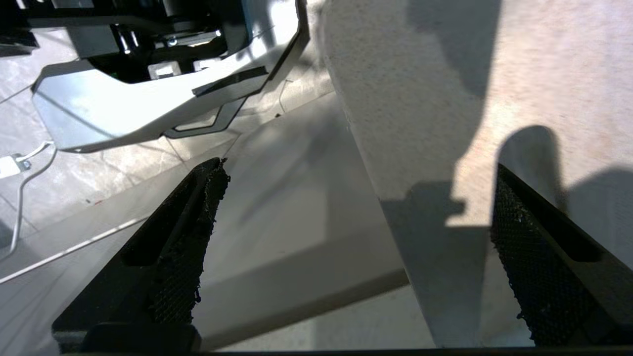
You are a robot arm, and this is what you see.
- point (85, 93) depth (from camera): 25.9 inches
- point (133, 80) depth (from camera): 26.2 inches
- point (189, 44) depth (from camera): 28.3 inches
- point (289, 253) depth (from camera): 10.8 inches
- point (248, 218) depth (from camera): 14.6 inches
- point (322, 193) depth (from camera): 13.6 inches
